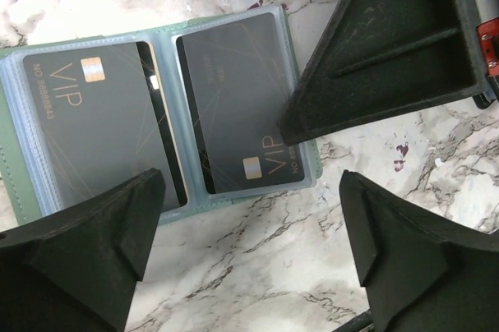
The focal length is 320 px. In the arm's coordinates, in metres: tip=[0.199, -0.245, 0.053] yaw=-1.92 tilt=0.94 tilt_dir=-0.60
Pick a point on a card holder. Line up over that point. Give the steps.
Card holder: pixel (64, 108)
Going straight down, the gripper lands at: (238, 175)
Error right in the image ≈ -0.082 m
Error up in the image ≈ 0.033 m
Image right, in the arm's axes = (cos(yaw), sin(yaw)) = (cos(-1.92), sin(-1.92)) = (-0.342, -0.940)
Image up, in the arm's axes = (-sin(yaw), cos(yaw)) = (0.940, -0.342)
Move = error right × image right + error up × image up = -0.082 × (-0.342, -0.940) + 0.033 × (0.940, -0.342) = (0.059, 0.066) m
Target = tip + move = (0.199, -0.245) + (0.059, 0.066) = (0.258, -0.179) m
Distance to move = √(0.059² + 0.066²) = 0.089 m
Lined up to begin with (within 0.02 m)? 0.089 ≥ 0.02, so no
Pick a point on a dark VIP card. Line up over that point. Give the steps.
Dark VIP card: pixel (233, 65)
Going straight down, the gripper lands at: (238, 175)
Error right in the image ≈ -0.004 m
Error up in the image ≈ 0.058 m
Image right, in the arm's axes = (cos(yaw), sin(yaw)) = (cos(-1.92), sin(-1.92)) = (-0.342, -0.940)
Image up, in the arm's axes = (-sin(yaw), cos(yaw)) = (0.940, -0.342)
Move = error right × image right + error up × image up = -0.004 × (-0.342, -0.940) + 0.058 × (0.940, -0.342) = (0.056, -0.016) m
Target = tip + move = (0.199, -0.245) + (0.056, -0.016) = (0.255, -0.261) m
Distance to move = √(0.056² + (-0.016)²) = 0.058 m
Lined up to begin with (within 0.02 m)? 0.058 ≥ 0.02, so no
